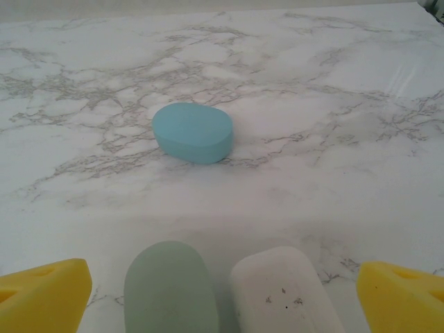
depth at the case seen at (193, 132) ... 18.9 centimetres
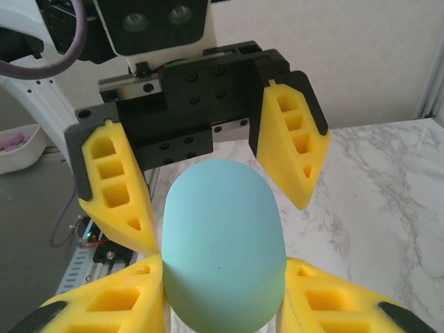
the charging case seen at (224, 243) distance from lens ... 8.7 centimetres
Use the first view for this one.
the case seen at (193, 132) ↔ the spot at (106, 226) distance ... 8.4 centimetres
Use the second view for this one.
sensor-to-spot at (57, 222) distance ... 59.0 centimetres
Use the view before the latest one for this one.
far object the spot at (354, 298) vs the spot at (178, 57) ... The spot at (178, 57)
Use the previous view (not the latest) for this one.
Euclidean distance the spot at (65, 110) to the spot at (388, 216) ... 27.1 centimetres
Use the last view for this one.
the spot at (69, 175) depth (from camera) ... 72.3 centimetres
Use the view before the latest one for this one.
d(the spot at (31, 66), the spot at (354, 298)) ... 36.6 centimetres
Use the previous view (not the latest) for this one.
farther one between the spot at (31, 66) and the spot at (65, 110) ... The spot at (31, 66)
